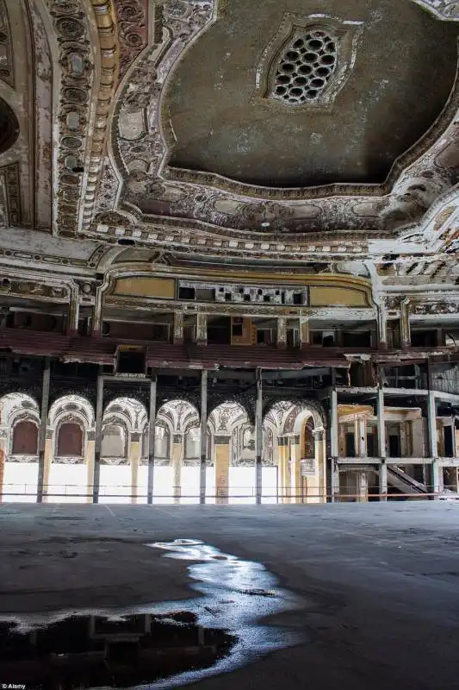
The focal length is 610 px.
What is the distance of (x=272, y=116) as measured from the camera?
17.1 m

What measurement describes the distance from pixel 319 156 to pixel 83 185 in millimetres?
7028

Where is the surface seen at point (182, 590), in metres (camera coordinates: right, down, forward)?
(-0.32, 1.67, 4.16)

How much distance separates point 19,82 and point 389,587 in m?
12.6

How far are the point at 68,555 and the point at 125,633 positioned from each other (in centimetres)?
328

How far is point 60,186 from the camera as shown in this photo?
55.1 ft

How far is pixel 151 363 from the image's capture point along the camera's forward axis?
22531 mm

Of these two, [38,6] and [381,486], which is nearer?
[38,6]

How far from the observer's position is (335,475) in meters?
24.2

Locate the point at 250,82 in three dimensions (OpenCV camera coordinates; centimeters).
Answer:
(53, -677, 1576)

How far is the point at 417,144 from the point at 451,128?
4.05 ft

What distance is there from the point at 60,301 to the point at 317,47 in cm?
1283

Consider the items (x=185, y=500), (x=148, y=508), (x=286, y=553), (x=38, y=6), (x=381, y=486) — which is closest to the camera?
(x=286, y=553)

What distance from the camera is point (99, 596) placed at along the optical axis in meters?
3.89

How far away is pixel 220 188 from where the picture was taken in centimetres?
1858

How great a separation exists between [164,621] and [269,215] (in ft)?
59.3

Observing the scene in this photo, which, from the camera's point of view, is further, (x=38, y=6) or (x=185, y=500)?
(x=185, y=500)

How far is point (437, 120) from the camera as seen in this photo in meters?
15.7

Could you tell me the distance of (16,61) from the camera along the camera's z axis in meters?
12.4

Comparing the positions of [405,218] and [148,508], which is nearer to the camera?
[148,508]

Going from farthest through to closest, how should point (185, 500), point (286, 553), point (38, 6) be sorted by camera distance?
1. point (185, 500)
2. point (38, 6)
3. point (286, 553)

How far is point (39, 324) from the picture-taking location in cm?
2395

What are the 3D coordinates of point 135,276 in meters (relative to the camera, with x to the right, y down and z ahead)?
(-3.65, -2.66, 23.75)
